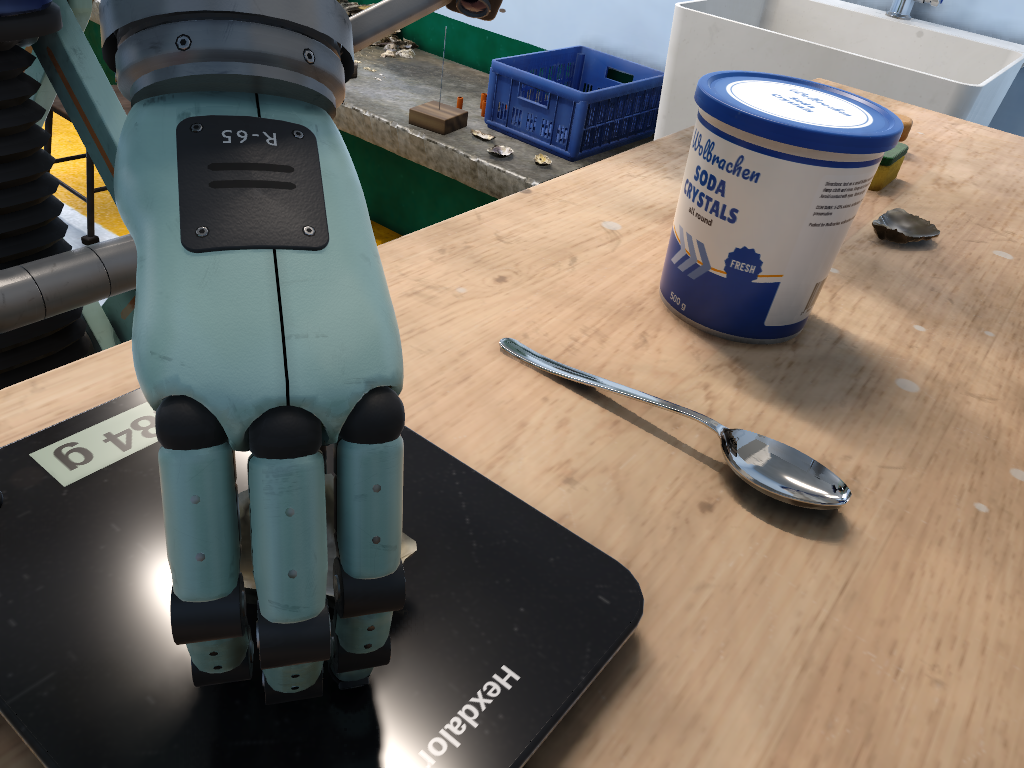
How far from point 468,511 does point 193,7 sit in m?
0.188

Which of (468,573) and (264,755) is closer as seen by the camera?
(264,755)

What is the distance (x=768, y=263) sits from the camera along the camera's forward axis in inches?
17.26

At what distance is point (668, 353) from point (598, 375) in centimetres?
5.2

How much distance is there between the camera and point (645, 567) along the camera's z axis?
31.8 centimetres

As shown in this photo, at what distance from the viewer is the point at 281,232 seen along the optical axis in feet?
0.636

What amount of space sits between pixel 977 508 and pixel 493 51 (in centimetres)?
239.9

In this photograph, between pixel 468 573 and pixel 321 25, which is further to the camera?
pixel 468 573

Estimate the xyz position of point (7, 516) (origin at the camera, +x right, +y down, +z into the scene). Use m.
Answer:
(-0.171, 0.045, 0.273)

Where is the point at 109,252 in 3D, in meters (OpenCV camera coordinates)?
(-0.322, -0.105, 0.645)

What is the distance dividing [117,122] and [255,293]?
582mm

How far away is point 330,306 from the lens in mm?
192

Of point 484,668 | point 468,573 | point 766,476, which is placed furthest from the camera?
point 766,476

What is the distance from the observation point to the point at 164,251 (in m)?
0.190

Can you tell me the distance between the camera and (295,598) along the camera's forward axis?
0.615 ft

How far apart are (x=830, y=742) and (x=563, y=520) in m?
0.124

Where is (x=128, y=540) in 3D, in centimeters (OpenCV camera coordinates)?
(-12.9, 5.3, 27.2)

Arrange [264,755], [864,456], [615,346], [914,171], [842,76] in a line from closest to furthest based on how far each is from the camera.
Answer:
[264,755], [864,456], [615,346], [914,171], [842,76]

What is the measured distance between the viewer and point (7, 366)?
2.435ft

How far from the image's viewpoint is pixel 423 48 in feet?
8.722

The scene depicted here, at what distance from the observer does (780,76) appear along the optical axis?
476 mm

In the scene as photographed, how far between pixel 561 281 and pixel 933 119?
2.356ft
